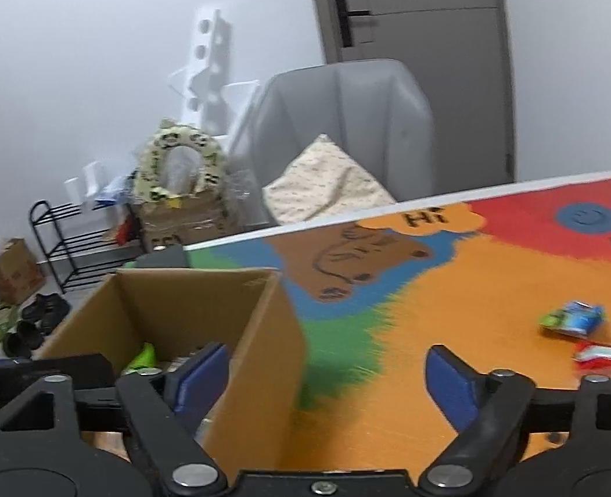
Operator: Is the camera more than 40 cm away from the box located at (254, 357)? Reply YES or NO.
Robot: NO
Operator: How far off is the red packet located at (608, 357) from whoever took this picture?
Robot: approximately 26 cm
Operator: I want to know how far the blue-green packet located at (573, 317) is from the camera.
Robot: approximately 30 cm
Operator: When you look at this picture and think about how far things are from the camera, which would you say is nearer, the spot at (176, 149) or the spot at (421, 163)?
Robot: the spot at (421, 163)
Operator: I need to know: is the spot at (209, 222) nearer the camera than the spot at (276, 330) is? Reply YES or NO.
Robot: NO
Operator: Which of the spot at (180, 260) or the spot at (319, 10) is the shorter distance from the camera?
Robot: the spot at (180, 260)
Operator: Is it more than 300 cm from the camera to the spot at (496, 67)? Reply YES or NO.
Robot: NO
